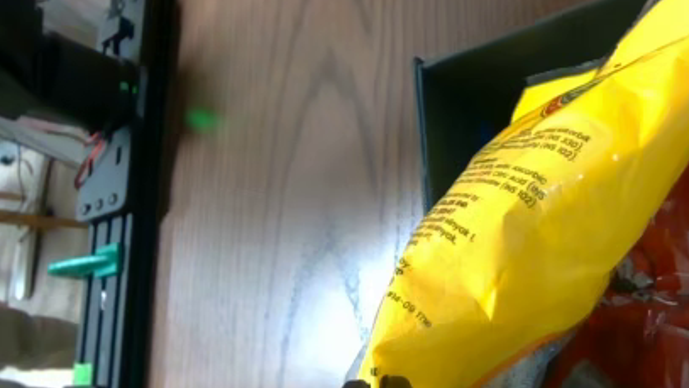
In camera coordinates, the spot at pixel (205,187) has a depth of 40.8 centimetres.
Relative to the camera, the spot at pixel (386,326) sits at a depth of 9.8 centimetres.
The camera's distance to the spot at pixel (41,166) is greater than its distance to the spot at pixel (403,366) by 225.9 centimetres.
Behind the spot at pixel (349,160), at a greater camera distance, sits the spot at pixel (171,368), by 5.5 centimetres.
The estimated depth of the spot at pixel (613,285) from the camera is 17.8 centimetres.
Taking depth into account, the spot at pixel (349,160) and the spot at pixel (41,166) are 239.5 centimetres apart.
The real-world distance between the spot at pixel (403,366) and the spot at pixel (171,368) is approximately 32.9 centimetres.
